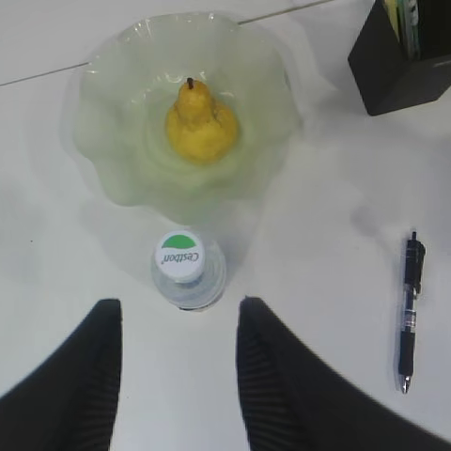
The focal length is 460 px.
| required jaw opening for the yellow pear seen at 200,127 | 7 cm |
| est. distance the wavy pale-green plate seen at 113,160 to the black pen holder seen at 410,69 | 28 cm |
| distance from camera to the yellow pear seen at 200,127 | 43 cm |
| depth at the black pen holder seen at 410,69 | 40 cm |
